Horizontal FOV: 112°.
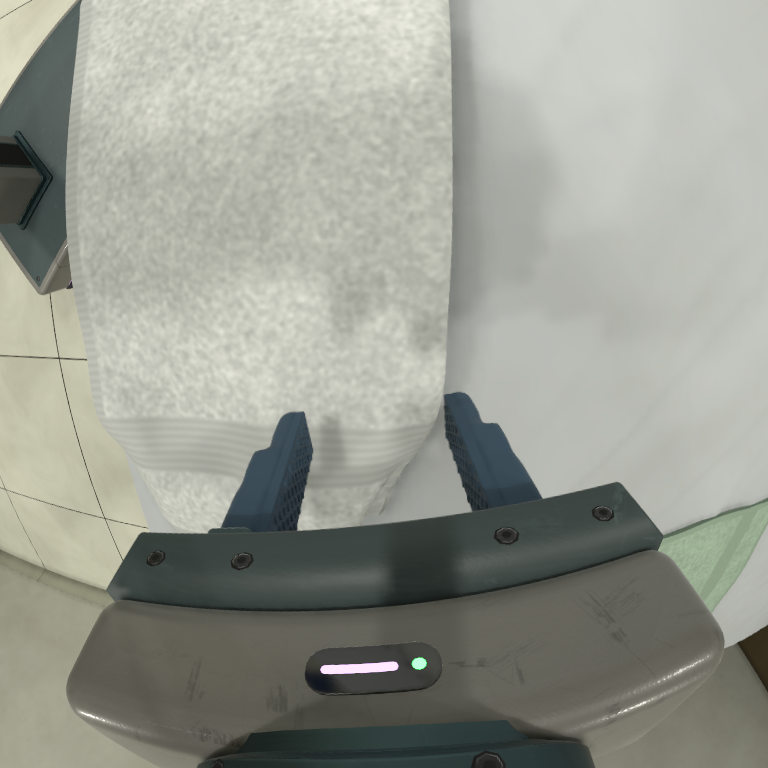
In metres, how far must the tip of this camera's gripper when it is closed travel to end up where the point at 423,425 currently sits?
0.09

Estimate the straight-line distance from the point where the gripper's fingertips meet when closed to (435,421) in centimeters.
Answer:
11.8

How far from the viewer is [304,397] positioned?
236 millimetres

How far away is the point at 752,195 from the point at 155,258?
1.536 feet

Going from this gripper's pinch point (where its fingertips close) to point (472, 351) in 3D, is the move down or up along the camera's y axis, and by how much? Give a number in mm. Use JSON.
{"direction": "up", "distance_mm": 38}

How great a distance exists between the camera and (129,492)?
3.441 feet

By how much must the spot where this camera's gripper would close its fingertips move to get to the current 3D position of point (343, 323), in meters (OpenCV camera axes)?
(-0.020, -0.051, 0.060)

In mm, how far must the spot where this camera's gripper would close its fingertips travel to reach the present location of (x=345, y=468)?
82

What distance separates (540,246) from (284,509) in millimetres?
215

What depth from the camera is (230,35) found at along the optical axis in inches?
5.98

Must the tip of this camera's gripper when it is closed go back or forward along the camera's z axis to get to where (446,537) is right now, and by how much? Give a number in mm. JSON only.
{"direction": "back", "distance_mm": 94}

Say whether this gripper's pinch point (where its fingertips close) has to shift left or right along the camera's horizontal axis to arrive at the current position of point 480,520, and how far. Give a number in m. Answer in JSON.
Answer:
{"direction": "right", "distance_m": 0.022}

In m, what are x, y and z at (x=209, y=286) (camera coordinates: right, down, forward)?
(-0.103, -0.057, 0.211)

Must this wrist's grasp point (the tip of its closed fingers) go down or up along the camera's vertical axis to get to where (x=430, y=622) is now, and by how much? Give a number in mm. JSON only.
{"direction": "down", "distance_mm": 19}

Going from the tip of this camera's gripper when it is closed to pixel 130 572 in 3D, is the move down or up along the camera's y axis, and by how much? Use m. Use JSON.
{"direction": "down", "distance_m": 0.023}

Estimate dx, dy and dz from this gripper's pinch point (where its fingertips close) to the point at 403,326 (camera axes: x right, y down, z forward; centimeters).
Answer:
(1.4, -4.9, 5.9)

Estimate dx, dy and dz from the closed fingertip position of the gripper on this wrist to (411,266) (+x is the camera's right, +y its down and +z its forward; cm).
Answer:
(1.8, -8.1, 4.7)

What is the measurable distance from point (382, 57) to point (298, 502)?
226 millimetres

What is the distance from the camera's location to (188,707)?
0.04 meters

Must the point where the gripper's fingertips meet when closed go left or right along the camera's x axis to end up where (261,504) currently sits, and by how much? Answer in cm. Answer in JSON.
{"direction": "left", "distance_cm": 3.1}
